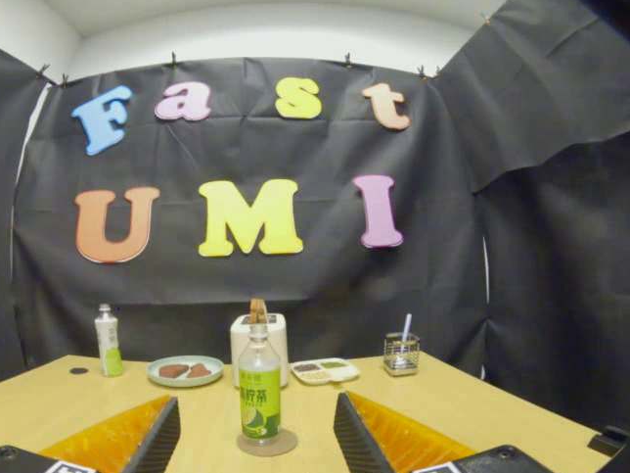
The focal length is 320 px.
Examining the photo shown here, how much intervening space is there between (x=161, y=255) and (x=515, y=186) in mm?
1285

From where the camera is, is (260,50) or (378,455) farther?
(260,50)

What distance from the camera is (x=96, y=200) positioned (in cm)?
90.8

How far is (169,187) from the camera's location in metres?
1.011

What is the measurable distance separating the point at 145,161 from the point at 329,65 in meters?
0.938

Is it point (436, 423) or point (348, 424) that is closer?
point (348, 424)

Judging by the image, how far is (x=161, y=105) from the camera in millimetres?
1044

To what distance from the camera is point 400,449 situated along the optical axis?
86 mm

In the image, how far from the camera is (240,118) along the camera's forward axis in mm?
1106

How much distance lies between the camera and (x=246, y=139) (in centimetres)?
109.6

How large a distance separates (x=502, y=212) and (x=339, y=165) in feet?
2.168

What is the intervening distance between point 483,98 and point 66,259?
1719mm

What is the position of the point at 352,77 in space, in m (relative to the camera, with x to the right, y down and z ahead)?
(0.203, -0.836, 1.263)

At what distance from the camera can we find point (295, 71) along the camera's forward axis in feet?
3.936

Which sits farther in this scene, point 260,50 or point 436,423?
point 260,50

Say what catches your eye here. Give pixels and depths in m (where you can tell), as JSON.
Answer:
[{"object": "wire holder", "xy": [401, 354]}, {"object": "small round coaster", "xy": [283, 447], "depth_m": 0.342}, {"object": "white bottle", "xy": [108, 341], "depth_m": 0.597}, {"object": "white snack tray", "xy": [325, 370], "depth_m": 0.696}, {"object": "brown handle", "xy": [258, 309]}, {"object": "clear bottle", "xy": [260, 386]}]

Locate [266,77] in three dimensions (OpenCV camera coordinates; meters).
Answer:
(-0.168, -0.776, 1.158)

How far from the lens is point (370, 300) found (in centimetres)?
106.1
